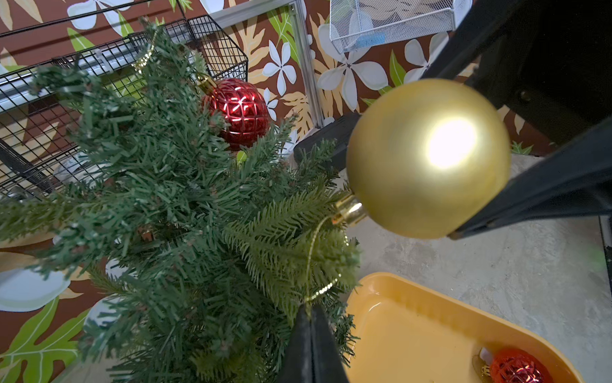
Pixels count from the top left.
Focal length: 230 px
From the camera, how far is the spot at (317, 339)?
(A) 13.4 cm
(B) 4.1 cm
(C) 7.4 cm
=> (C)
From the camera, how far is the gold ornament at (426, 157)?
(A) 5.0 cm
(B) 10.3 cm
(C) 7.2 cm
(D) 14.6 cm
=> (C)
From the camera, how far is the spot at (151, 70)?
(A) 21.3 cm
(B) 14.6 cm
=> (B)
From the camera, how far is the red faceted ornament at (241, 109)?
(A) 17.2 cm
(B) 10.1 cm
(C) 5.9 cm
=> (A)
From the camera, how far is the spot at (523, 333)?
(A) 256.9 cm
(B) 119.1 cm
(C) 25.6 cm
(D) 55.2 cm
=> (C)
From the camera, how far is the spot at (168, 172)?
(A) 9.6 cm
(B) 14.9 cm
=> (B)
